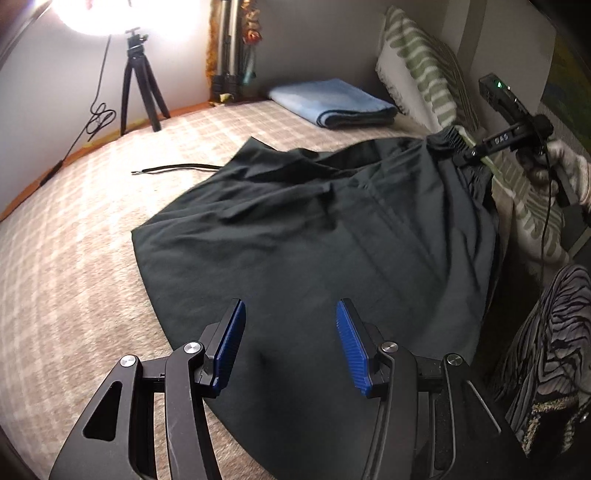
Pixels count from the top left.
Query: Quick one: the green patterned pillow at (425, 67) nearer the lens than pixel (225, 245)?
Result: no
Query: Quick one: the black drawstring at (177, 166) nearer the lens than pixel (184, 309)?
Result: no
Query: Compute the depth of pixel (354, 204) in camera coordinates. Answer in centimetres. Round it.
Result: 23 cm
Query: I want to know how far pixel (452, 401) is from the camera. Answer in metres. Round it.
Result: 0.04 m
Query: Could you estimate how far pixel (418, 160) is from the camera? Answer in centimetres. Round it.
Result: 28 cm
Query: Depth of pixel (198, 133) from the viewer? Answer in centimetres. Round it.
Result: 32 cm
